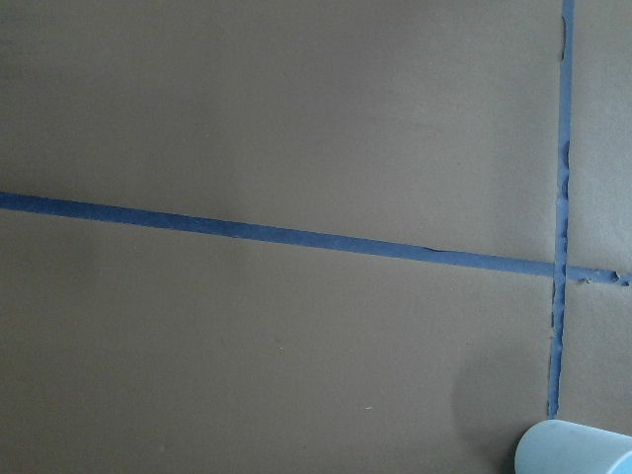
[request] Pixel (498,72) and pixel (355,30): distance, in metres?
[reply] Best guess: 0.111 metres.
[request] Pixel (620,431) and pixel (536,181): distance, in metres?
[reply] Best guess: 0.193 metres.
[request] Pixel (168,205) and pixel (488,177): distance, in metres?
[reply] Best guess: 0.221 metres.
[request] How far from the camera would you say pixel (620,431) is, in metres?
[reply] The depth is 0.334 metres.
